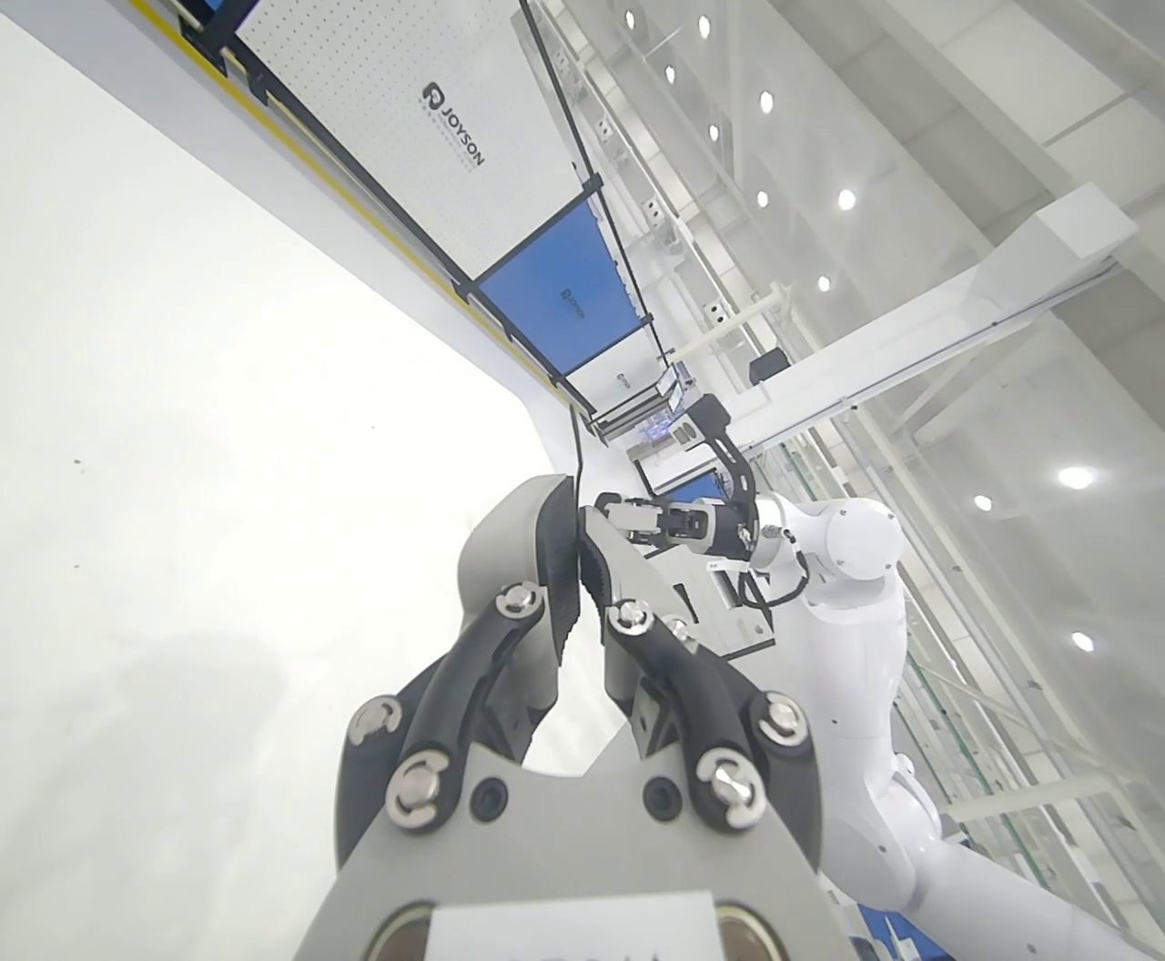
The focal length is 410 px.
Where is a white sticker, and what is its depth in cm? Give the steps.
Pixel: (641, 925)
Edges: (430, 925), (716, 925)
Size in pixels = 716 - 430 = 286 px
Actual size ≈ 3.4 cm
Distance from the camera = focal length * actual size / size in pixels = 410 * 3.4 / 286 = 4.9 cm
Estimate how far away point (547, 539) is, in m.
0.110
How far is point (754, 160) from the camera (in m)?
4.093
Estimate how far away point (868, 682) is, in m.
0.367
